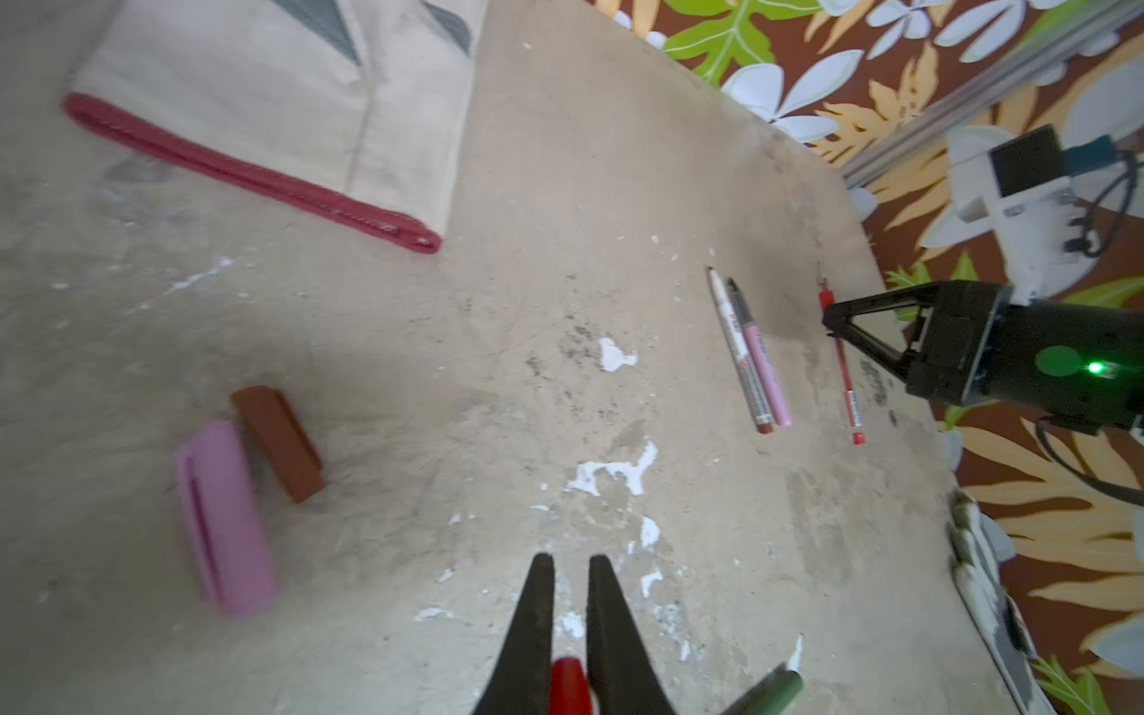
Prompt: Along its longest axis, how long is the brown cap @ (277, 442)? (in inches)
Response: About 1.7 inches

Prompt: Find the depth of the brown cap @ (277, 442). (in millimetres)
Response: About 140 millimetres

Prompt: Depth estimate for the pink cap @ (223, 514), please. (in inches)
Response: About 5.0 inches

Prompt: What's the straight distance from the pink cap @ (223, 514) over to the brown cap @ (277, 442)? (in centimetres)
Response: About 2.4 centimetres

